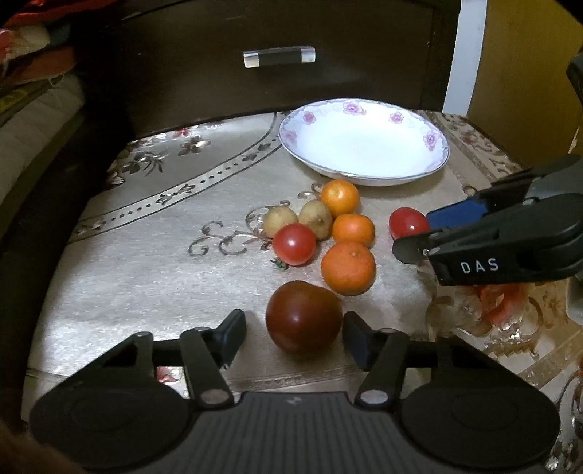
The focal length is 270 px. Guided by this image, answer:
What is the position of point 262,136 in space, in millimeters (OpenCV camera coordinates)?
(-38, -145, 316)

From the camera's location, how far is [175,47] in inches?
9.81

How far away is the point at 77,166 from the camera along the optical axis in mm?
261

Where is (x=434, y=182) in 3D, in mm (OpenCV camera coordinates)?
(147, -72, 251)

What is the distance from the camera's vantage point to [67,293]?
0.18m

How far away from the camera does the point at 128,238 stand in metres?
0.22

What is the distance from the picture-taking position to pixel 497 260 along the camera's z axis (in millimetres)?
90

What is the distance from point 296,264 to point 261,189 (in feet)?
0.33

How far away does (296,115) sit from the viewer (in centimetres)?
29.2

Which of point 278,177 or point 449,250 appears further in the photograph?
point 278,177

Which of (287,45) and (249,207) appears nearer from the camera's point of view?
(249,207)

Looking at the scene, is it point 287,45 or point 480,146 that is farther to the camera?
point 480,146

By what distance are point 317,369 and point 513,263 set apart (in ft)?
0.38

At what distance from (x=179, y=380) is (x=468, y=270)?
169mm

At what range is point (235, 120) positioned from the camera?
340 millimetres

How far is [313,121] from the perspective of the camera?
0.31 meters

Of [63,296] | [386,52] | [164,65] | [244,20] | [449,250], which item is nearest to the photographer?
[449,250]

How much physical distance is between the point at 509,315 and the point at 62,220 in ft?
1.43

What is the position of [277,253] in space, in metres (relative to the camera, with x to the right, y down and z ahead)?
(-0.011, 0.001, 0.187)

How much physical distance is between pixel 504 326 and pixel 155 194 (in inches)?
13.43

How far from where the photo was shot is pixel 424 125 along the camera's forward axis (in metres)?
0.27

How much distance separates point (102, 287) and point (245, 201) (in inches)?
5.92

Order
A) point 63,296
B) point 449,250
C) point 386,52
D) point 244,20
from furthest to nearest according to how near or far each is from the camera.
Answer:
1. point 386,52
2. point 244,20
3. point 63,296
4. point 449,250
